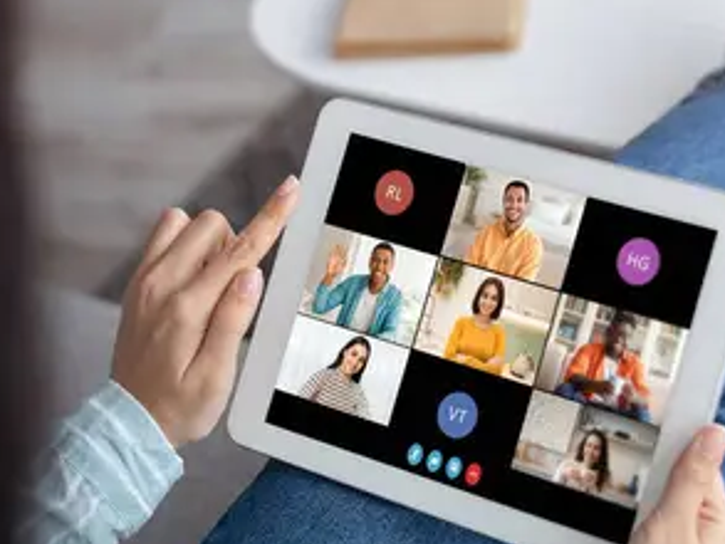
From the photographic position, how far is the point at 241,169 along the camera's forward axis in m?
1.84

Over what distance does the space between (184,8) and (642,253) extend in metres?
1.49

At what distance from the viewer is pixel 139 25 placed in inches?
83.8

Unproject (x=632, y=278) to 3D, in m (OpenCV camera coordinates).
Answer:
(0.15, 0.00, 0.76)

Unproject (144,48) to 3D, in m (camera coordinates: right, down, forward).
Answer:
(-0.33, -0.34, 2.10)

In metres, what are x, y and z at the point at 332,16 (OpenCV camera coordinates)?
(-0.03, -0.24, 1.26)

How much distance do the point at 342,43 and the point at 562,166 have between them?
1.43ft

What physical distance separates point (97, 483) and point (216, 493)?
0.85ft

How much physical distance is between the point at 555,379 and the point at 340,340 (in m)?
0.14

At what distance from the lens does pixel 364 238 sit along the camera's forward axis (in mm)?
847

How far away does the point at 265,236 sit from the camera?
32.5 inches

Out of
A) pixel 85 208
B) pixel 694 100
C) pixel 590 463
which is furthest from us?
pixel 85 208

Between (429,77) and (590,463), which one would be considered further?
(429,77)

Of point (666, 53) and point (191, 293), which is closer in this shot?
point (191, 293)

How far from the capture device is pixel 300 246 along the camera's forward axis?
0.86 m

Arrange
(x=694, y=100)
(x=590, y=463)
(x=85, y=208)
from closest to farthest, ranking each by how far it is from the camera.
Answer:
(x=590, y=463) < (x=694, y=100) < (x=85, y=208)

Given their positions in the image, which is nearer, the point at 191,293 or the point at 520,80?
the point at 191,293

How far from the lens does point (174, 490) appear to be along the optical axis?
101 centimetres

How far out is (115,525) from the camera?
2.49ft

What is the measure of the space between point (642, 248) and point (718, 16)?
0.46 m

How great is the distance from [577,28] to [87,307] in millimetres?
484

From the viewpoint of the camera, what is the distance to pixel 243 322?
0.81 metres

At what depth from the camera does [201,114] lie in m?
1.97
